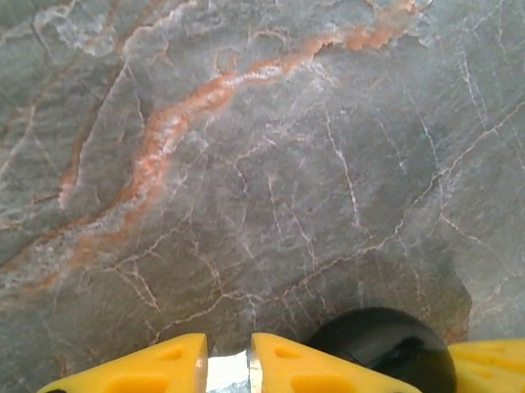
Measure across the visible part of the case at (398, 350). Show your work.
True size ~ 3.6 cm
Endpoints: (335, 318), (455, 379)
Size in pixels = sqrt((455 - 335)**2 + (379 - 318)**2) = 135 px
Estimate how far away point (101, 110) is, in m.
0.075
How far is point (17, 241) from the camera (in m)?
0.074
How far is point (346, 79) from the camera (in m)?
0.092
